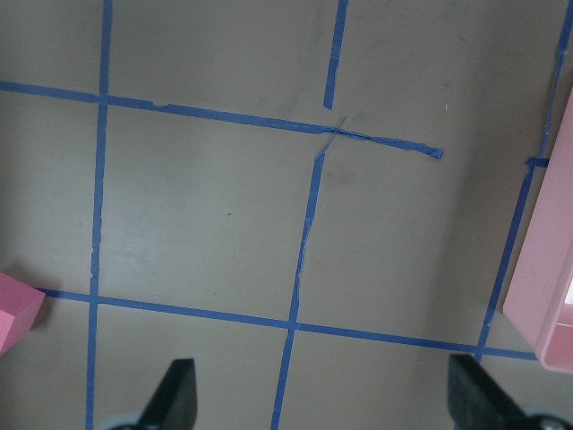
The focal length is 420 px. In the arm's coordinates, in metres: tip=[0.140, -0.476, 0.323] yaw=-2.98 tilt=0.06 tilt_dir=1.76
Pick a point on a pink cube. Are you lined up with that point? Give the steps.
Pink cube: at (21, 300)
Where the gripper would land: (300, 220)
Gap right in the image ≈ -0.320 m
Gap up in the image ≈ -0.083 m
Image right, in the arm's axes = (cos(yaw), sin(yaw)) = (cos(-2.98), sin(-2.98)) = (-0.987, -0.161)
Image up, in the arm's axes = (-sin(yaw), cos(yaw)) = (0.161, -0.987)
Move = gap right * image right + gap up * image up = -0.320 * (-0.987, -0.161) + (-0.083) * (0.161, -0.987) = (0.302, 0.133) m
New position = tip + move = (0.140, -0.476) + (0.302, 0.133) = (0.442, -0.343) m
Distance to move = sqrt(0.302^2 + 0.133^2) = 0.330 m
Lined up (within 0.02 m)? 0.330 >= 0.02, so no
